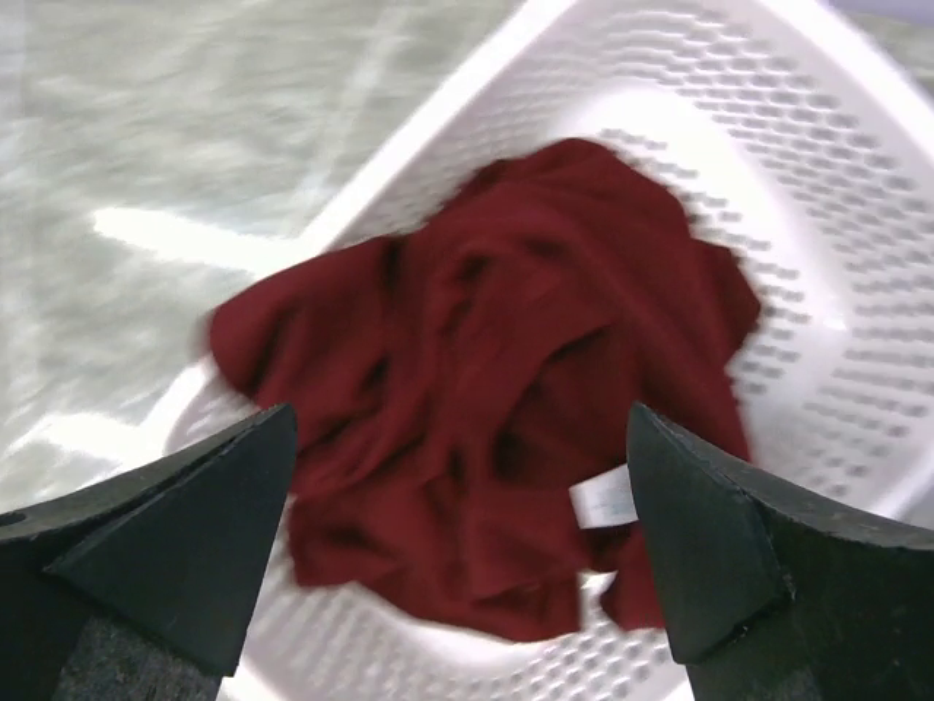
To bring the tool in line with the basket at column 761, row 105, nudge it right.
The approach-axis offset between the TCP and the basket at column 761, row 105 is 167 millimeters.
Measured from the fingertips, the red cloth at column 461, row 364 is 70 millimeters away.
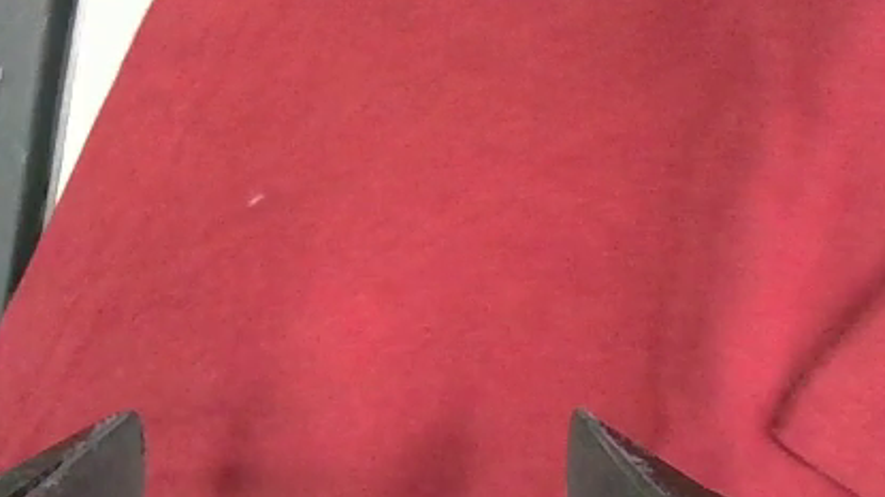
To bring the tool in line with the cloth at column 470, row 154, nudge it right.
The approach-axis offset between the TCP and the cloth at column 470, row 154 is 73 millimeters.
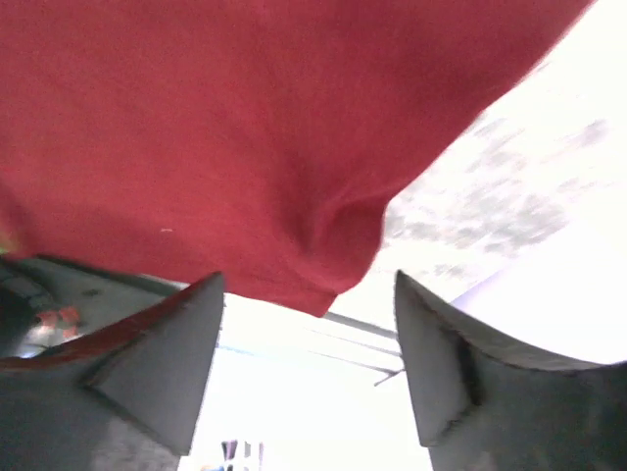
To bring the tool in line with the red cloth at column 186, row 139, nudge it left.
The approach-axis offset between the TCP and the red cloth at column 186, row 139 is 48 millimeters.
